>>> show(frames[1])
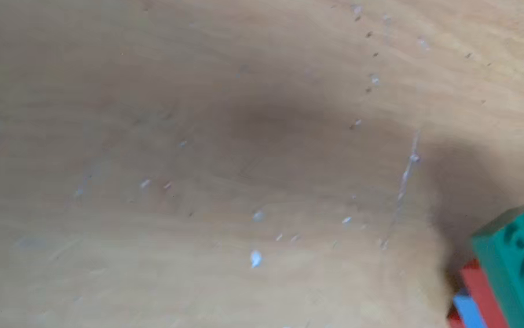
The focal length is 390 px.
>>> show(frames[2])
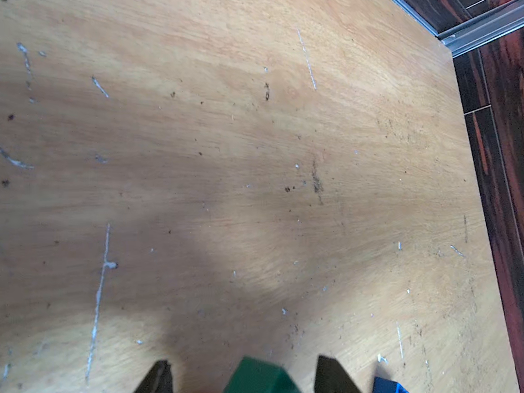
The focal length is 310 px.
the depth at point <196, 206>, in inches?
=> Approximately 6.8 in.
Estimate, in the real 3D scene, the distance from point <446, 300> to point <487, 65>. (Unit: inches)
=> Approximately 18.5 in.
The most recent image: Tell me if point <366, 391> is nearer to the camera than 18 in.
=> Yes.
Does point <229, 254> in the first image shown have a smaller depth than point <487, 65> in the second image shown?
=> Yes.
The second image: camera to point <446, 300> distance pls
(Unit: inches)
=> Approximately 16.1 in.
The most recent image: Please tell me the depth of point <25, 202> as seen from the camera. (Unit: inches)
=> Approximately 4.6 in.
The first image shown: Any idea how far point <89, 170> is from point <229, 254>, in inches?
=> Approximately 2.9 in.
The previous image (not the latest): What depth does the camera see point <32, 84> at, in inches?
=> Approximately 8.6 in.
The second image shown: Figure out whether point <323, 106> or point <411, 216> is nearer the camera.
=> Point <323, 106>.
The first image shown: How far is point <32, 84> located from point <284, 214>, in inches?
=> Approximately 5.1 in.
